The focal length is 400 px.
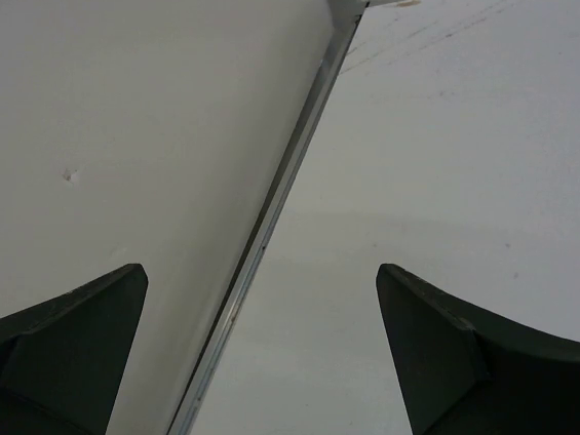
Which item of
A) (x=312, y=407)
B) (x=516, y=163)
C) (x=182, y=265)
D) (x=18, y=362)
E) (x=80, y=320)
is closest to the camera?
(x=18, y=362)

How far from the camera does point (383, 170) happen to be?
380 millimetres

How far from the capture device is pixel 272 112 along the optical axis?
489 millimetres

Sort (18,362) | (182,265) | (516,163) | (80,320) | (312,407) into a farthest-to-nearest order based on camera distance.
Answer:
(182,265) → (516,163) → (312,407) → (80,320) → (18,362)

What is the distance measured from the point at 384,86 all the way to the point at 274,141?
0.14 meters

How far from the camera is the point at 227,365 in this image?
0.33 metres

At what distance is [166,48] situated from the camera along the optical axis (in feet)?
1.11

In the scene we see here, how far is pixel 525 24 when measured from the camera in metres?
0.41

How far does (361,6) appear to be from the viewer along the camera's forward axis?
1.804 ft

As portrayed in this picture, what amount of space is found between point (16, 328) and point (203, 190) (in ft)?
1.05

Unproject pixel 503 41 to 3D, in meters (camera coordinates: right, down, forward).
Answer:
(0.211, -0.175, 0.409)

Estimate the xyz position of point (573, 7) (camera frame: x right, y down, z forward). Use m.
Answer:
(0.269, -0.199, 0.397)

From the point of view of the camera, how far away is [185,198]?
37.6 centimetres

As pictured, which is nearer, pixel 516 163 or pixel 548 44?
pixel 516 163

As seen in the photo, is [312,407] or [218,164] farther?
[218,164]

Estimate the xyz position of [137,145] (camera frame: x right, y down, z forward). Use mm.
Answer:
(-125, -59, 321)

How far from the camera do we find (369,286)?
1.062 feet

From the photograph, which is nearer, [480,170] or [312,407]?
[312,407]

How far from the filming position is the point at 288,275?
35.8 cm

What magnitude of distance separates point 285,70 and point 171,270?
0.953 ft

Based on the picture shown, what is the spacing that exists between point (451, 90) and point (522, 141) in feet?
0.30

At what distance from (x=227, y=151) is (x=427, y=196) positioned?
20.6 cm
